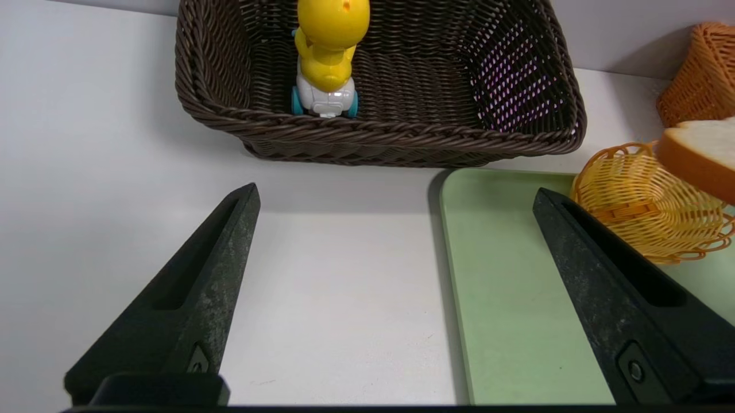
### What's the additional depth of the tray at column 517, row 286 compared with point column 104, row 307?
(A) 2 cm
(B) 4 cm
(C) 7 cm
(C) 7 cm

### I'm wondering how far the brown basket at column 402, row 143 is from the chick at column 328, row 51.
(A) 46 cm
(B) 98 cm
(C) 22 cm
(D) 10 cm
(D) 10 cm

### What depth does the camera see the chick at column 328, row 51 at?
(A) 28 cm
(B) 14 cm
(A) 28 cm

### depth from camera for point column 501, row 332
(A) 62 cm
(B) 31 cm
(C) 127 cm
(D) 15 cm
(B) 31 cm

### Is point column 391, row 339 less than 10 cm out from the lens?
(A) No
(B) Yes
(A) No

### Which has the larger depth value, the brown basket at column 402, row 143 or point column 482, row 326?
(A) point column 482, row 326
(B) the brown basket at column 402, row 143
(A) point column 482, row 326

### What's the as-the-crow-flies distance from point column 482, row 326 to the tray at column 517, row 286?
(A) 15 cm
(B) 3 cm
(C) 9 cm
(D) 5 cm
(D) 5 cm

